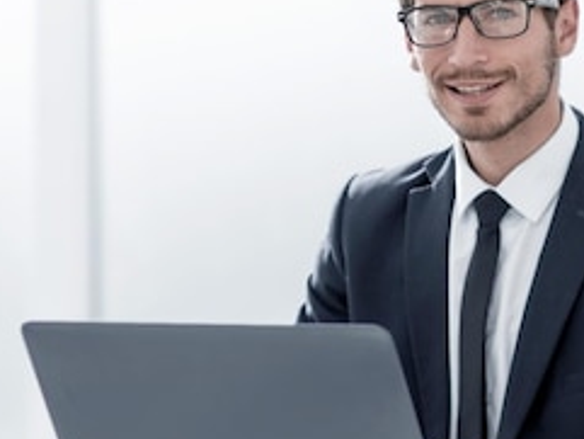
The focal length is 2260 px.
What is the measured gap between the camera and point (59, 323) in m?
2.45

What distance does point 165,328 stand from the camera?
2.34 m

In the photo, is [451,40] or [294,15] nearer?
[451,40]

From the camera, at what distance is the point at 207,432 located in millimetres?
2348

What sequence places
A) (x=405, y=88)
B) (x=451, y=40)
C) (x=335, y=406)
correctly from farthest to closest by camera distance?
(x=405, y=88), (x=451, y=40), (x=335, y=406)

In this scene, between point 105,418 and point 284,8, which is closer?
point 105,418

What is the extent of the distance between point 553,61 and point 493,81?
110 millimetres

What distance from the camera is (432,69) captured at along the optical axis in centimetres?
332

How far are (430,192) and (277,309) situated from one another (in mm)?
1956

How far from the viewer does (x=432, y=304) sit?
10.5ft

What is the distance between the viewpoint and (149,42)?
17.7 feet

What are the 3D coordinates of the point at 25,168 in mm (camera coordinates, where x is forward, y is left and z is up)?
(5538, 654, 125)

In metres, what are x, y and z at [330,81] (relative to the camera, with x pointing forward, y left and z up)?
(5.21, -0.09, 0.32)

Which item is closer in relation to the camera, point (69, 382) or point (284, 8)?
point (69, 382)

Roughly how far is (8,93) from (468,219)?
248cm

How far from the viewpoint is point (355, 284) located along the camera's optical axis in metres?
3.35

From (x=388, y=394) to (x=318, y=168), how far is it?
302 cm

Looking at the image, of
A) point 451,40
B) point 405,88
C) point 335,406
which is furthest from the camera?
point 405,88

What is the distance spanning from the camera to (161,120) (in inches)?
213

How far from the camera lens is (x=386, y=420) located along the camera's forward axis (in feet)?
7.34

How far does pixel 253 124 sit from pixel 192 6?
1.05 ft

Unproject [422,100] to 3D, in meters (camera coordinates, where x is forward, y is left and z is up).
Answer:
(5.15, -0.30, 0.27)

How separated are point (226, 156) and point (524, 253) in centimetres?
220
